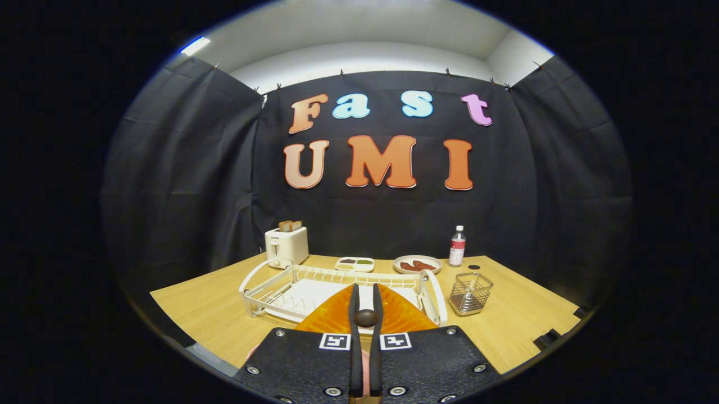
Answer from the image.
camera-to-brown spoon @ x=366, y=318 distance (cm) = 8.9
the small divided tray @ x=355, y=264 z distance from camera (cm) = 71.5
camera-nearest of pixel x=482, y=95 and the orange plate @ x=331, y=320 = orange plate @ x=331, y=320
